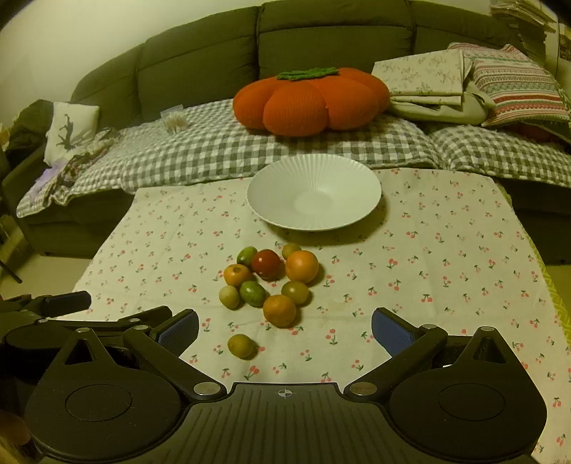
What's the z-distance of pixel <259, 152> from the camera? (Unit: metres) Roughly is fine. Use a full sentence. In this image, the depth of pixel <259, 152> is roughly 0.53 metres.
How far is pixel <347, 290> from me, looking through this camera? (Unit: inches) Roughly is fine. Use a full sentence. Pixel <347, 290> lies at roughly 12 inches from the camera.
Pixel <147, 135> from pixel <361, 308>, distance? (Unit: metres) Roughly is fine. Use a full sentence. The distance of pixel <147, 135> from pixel <361, 308> is about 0.93 metres.
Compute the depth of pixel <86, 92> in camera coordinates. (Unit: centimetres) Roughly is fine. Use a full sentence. From the viewpoint of this photo, pixel <86, 92> is 96 centimetres away.
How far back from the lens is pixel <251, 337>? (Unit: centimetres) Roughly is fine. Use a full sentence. Pixel <251, 337> sits 29 centimetres from the camera.
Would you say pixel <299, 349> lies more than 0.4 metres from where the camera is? no
